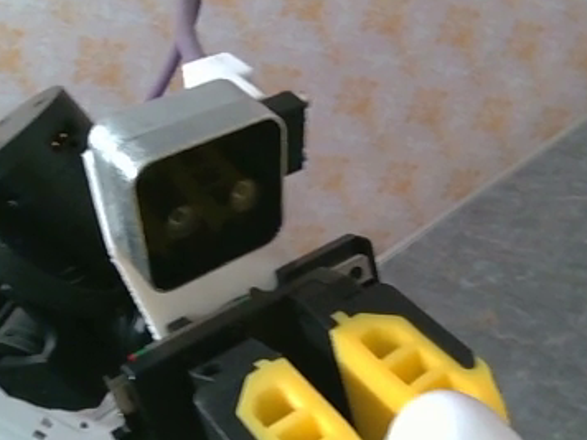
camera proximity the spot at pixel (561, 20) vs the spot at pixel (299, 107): The spot at pixel (299, 107)
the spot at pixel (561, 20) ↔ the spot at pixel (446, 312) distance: 411 millimeters
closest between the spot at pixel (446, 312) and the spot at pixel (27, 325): The spot at pixel (27, 325)
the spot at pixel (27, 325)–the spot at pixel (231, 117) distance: 183 millimeters
